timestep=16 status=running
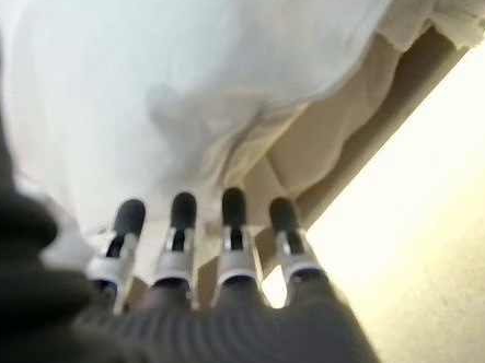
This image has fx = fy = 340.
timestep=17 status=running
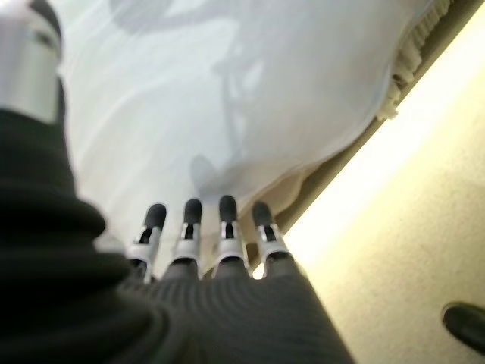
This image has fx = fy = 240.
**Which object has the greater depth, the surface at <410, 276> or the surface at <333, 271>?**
The surface at <333, 271>.

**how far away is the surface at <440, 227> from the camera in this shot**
40.0 centimetres.

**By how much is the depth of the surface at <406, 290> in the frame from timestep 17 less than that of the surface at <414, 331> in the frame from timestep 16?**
6.8 centimetres.

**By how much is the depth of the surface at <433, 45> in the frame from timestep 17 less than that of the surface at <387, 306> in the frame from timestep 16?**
17.1 centimetres.

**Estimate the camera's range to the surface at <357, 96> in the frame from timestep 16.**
34.4 centimetres.

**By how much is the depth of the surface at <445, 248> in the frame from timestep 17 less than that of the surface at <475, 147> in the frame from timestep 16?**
6.9 centimetres.

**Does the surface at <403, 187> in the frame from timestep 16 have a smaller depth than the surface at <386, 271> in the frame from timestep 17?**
No.

